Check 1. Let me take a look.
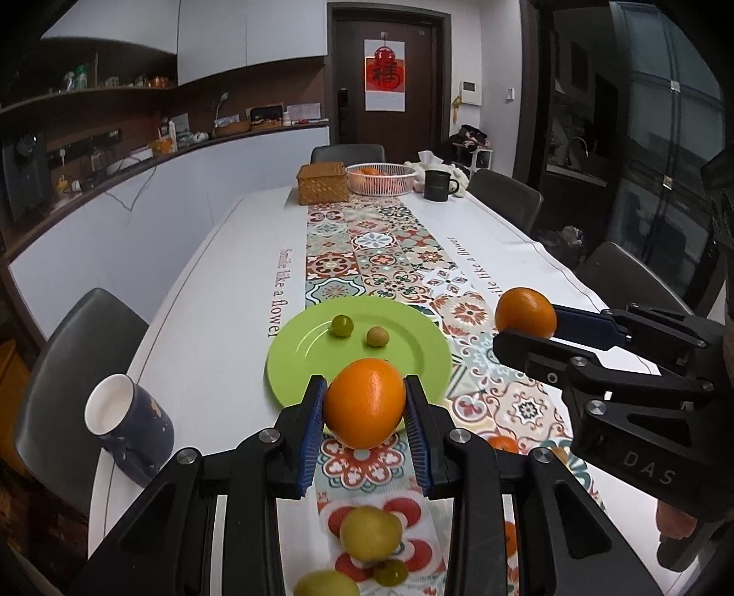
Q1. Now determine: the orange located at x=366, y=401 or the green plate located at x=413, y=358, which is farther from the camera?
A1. The green plate.

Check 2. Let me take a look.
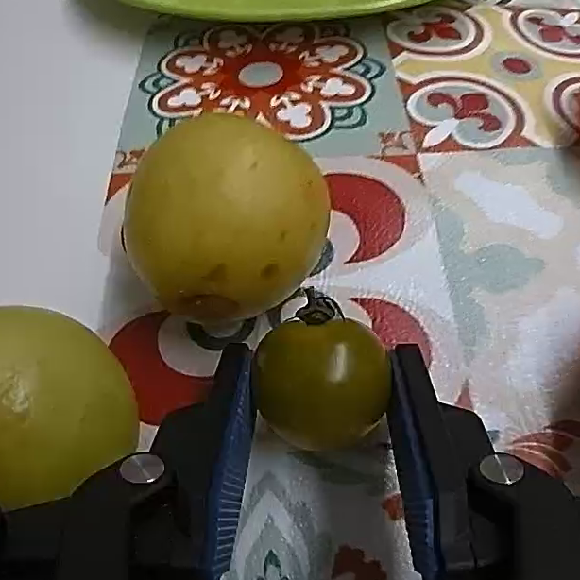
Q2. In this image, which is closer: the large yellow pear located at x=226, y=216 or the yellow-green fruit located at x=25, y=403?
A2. The yellow-green fruit.

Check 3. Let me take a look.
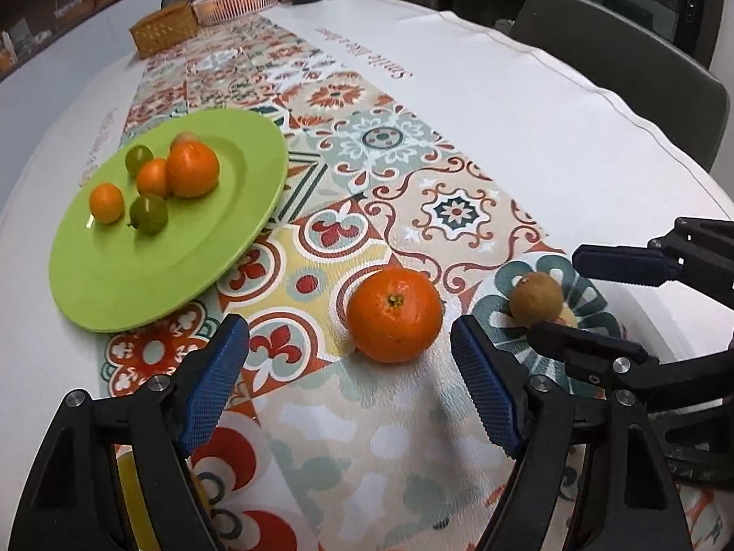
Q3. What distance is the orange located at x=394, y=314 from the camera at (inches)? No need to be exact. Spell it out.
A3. Five inches.

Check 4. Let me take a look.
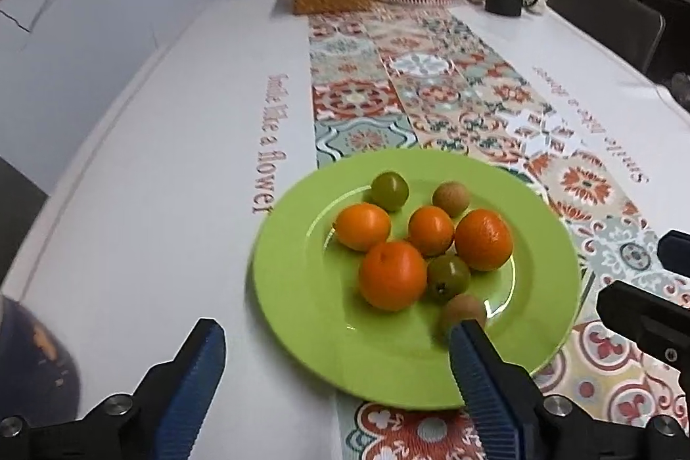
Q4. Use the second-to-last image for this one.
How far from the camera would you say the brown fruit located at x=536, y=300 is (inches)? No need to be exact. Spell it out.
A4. Five inches.

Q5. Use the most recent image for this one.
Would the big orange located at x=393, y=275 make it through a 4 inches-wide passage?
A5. Yes.

